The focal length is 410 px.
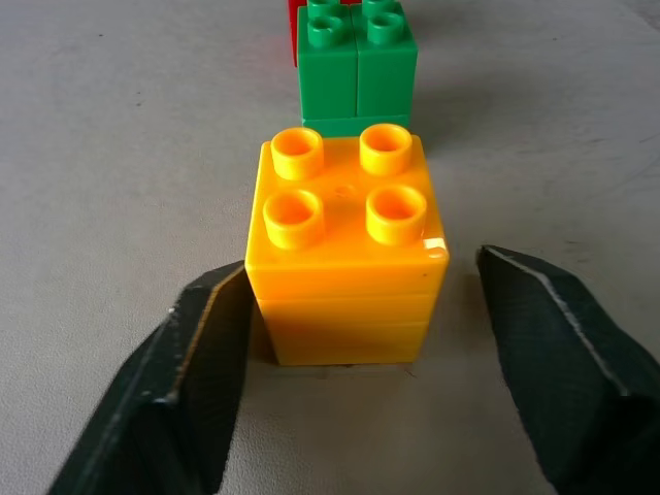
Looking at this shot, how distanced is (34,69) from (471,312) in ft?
0.628

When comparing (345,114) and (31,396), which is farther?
(345,114)

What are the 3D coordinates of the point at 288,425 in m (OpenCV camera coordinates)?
(-0.008, 0.036, 0.084)

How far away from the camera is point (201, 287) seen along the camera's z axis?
78 millimetres

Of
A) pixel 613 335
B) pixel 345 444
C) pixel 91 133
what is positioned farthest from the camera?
pixel 91 133

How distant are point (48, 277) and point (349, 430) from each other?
3.32 inches

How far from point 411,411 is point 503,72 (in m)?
0.128

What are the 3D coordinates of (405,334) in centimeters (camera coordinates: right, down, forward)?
(1.6, 1.7, 8.4)

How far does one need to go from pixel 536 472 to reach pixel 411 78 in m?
0.095

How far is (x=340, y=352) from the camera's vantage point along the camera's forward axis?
0.088m

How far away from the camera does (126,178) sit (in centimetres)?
12.6

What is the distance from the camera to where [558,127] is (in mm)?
132

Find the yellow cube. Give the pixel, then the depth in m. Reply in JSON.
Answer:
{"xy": [345, 253], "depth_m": 0.071}

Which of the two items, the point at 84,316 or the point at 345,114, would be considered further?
the point at 345,114

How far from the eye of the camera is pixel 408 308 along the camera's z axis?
0.078 metres

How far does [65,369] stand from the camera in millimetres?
90

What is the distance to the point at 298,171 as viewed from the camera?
80 mm

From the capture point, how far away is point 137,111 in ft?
0.482
